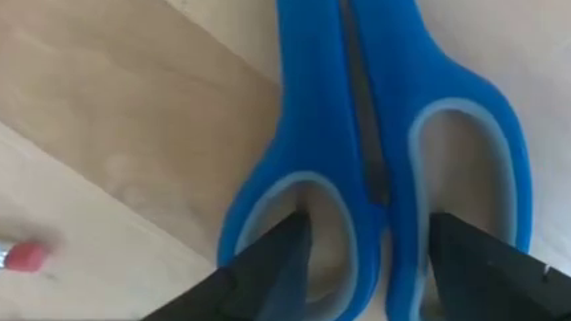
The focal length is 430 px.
The distance separating the inner bars at (x=372, y=196) and pixel (x=146, y=204) is roughly 0.053 m.
The estimated depth of the inner bars at (x=372, y=196) from the camera is 0.096 m.
From the lens, pixel (x=450, y=48) is about 0.085 m away.
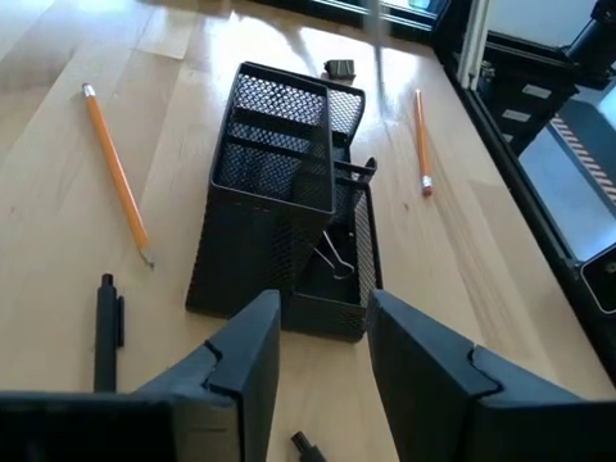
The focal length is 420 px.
The distance separating pixel (x=599, y=102) and the binder clip at (x=338, y=257) is roughly 3.076 m.
The estimated depth of the binder clip at (x=338, y=257) from the camera is 0.285 m.
From the lens, the black pen at (x=107, y=335) is about 0.205 m away.
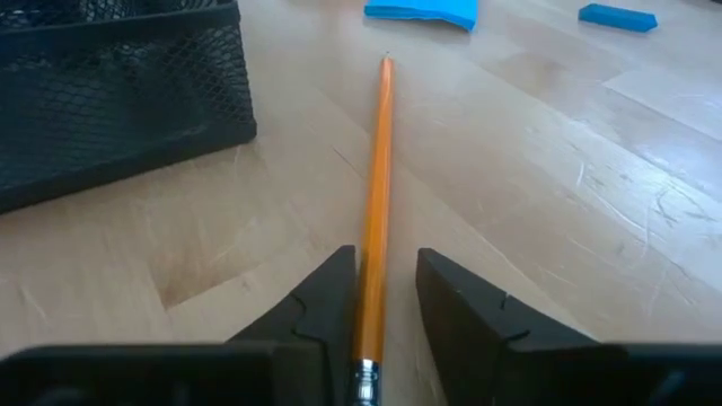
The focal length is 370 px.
The distance separating pixel (x=449, y=299) and pixel (x=317, y=229) is roughly 0.055 m.
The estimated depth of pixel (x=317, y=229) from the camera is 0.119 m.
From the lens, pixel (x=535, y=241) is about 0.120 m away.
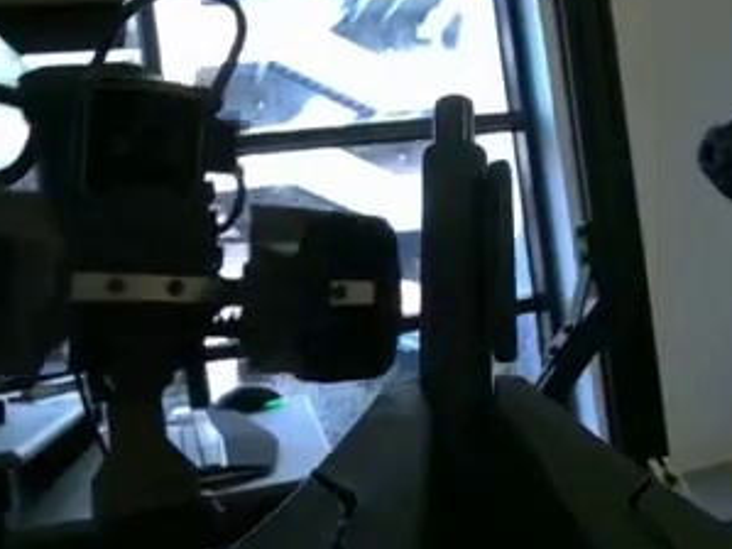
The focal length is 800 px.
The distance separating pixel (x=490, y=199) and the black pen at (x=451, y=243) is roughly 0.009 m.
The estimated depth of pixel (x=356, y=180) from the camera is 3.115 m.
From the lens, the black pen at (x=451, y=243) is about 0.108 m away.
